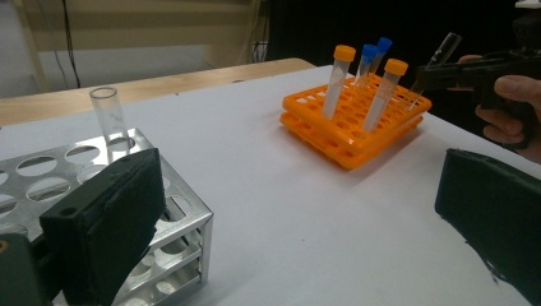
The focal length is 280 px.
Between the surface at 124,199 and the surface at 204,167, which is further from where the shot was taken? The surface at 204,167 is more distant.
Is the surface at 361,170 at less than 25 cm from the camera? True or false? False
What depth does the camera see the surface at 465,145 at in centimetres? It's roughly 44.9 cm from the lens.
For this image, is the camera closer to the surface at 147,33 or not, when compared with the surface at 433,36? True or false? False
